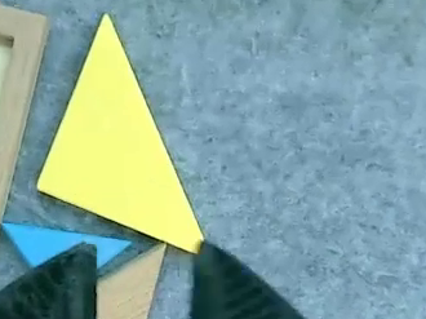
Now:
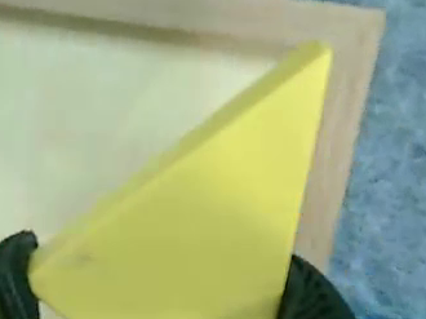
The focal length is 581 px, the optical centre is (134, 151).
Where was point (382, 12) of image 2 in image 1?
[46, 23]
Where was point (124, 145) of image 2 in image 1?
out of view
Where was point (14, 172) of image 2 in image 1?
out of view
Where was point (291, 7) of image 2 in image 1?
out of view
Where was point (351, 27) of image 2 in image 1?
[26, 29]
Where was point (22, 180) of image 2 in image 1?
out of view
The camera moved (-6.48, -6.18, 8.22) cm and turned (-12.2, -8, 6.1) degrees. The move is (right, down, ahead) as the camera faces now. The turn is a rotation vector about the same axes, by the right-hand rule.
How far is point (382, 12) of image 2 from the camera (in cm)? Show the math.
Same point in image 1: (46, 23)
Lens distortion: small
Without the rotation = (46, 23) rotated by (12.2, 8, -6.1) degrees = (104, -106)
Parallax in x = 104 − 382 = -278 px
Pixels from centre = 104 − 134 = -30 px
Depth = (focal length × move right − pixels from centre × move ahead) / parallax = (581 × (-6.48) − (-30) × 8.22) / (-278) = (-3764.88 − (-246.6)) / (-278) = -3518.28 / (-278) = 12.7 cm
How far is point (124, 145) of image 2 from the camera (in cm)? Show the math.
Same point in image 1: out of view, so can't triangulate
Depth ≈ 14.3 cm
